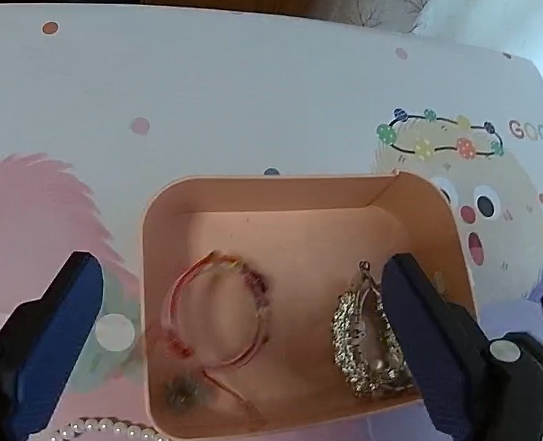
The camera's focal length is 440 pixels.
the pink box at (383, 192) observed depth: 11 inches
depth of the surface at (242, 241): 10 inches
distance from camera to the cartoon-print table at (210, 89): 12 inches
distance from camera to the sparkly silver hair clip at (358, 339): 9 inches
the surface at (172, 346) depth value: 9 inches
